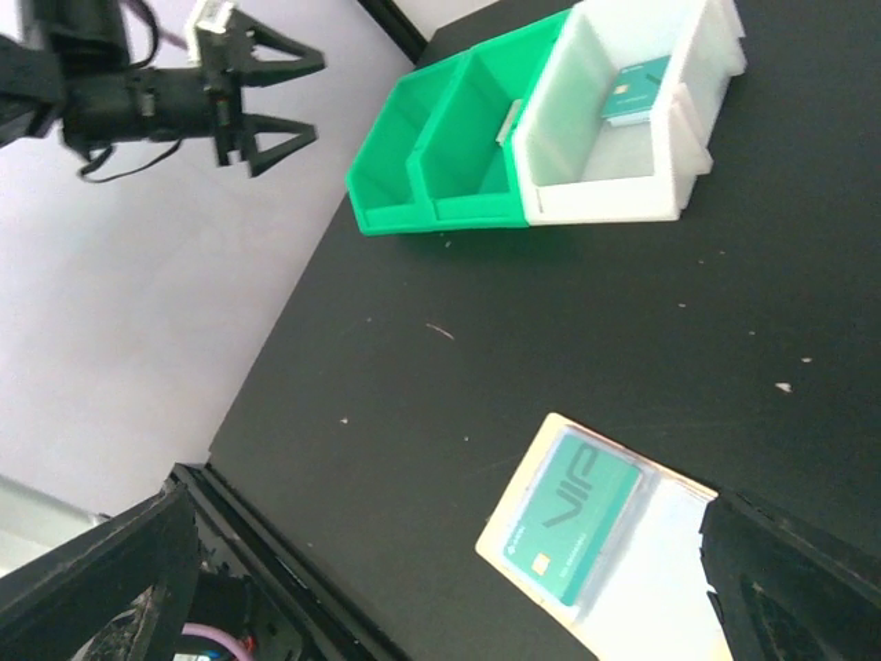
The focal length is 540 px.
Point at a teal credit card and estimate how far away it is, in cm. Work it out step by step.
Location: (585, 485)
Edges: (534, 582), (603, 450)
Apparent span = √((603 - 534)² + (582 - 450)²) = 149 px
True span ≈ 8.7 cm
Distance = focal length · true span / apparent span = 540 · 8.7 / 149 = 31.5 cm
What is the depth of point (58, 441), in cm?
63.5
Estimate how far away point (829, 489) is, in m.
0.25
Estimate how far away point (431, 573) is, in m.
0.37
